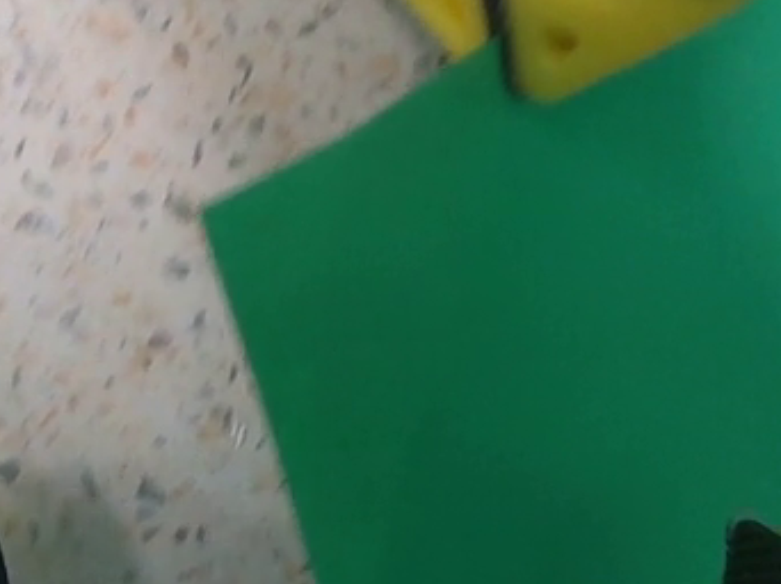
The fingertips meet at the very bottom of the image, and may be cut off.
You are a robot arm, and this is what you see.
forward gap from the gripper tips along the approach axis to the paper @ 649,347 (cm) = 4.8
